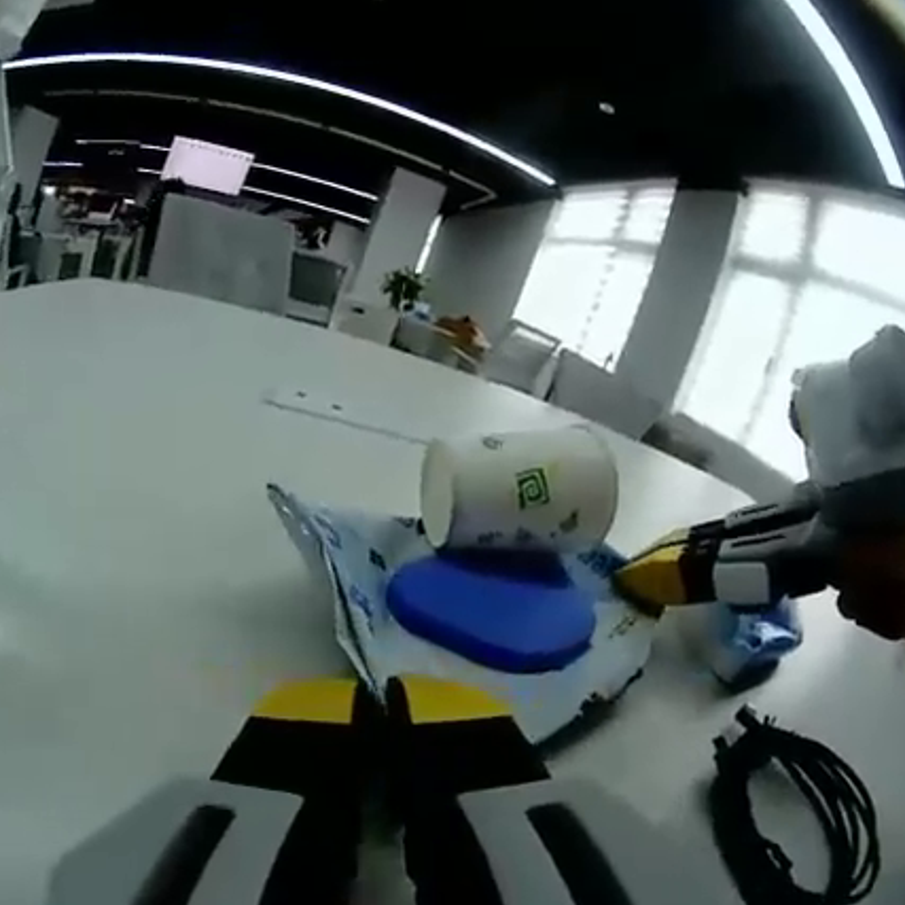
**Measure the width of the paper cup from the image. Measure in metres. Number only.**
0.055

